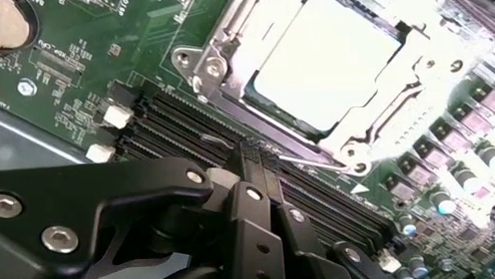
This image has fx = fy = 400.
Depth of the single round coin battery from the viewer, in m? It's about 0.150 meters away.
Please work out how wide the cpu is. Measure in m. 0.043 meters wide.
